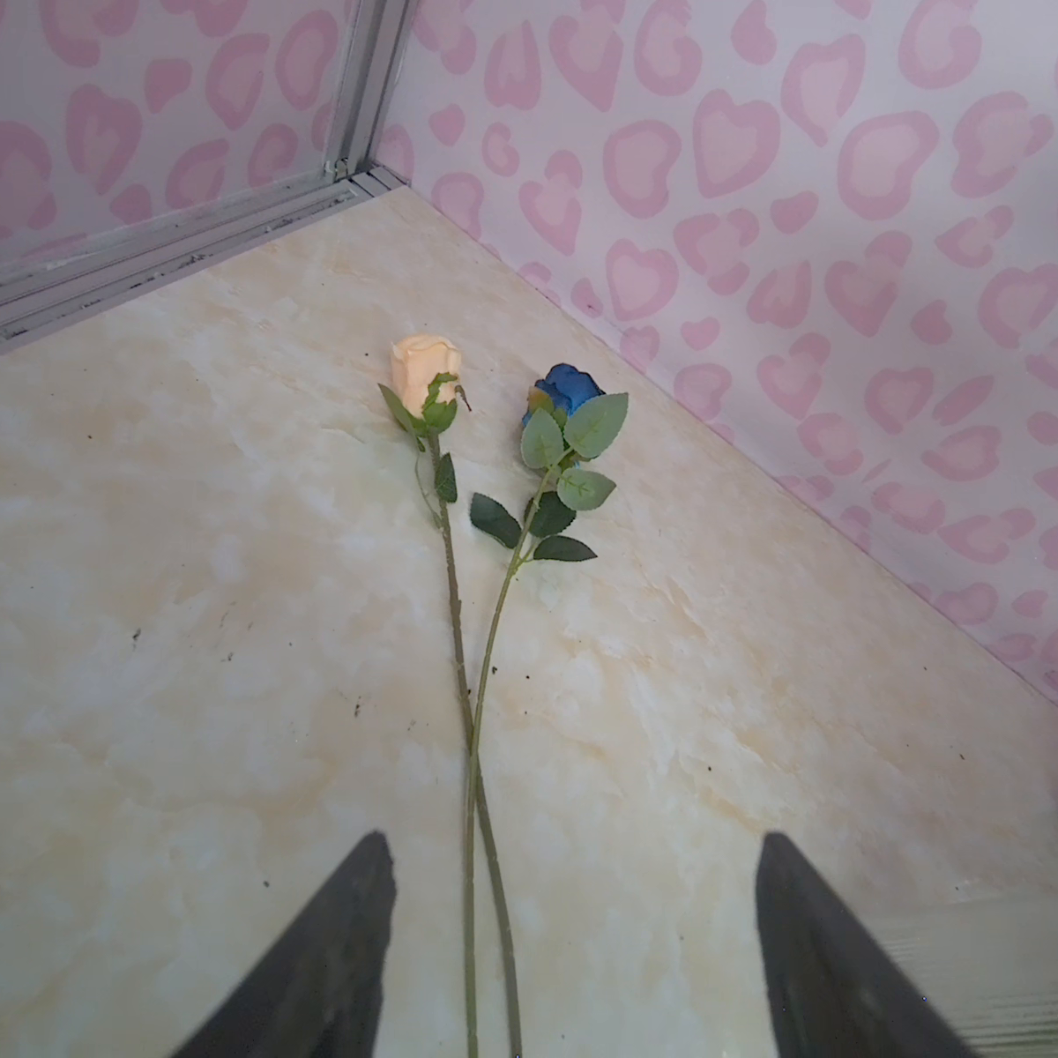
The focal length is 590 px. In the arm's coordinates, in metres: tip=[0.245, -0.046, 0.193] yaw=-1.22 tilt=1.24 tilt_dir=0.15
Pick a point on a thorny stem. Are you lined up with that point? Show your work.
Thorny stem: pixel (500, 905)
Going straight down, the gripper lands at: (300, 995)
Error right in the image: about 0.075 m
Error up in the image: about 0.032 m
Image right, in the arm's axes = (cos(yaw), sin(yaw)) = (cos(-1.22), sin(-1.22)) = (0.344, -0.939)
Image up, in the arm's axes = (-sin(yaw), cos(yaw)) = (0.939, 0.344)
Move = error right * image right + error up * image up = 0.075 * (0.344, -0.939) + 0.032 * (0.939, 0.344) = (0.056, -0.059) m
Target = tip + move = (0.245, -0.046) + (0.056, -0.059) = (0.301, -0.105) m
Length of the move = sqrt(0.056^2 + (-0.059)^2) = 0.081 m
Lined up (within 0.02 m)? 0.081 >= 0.02, so no
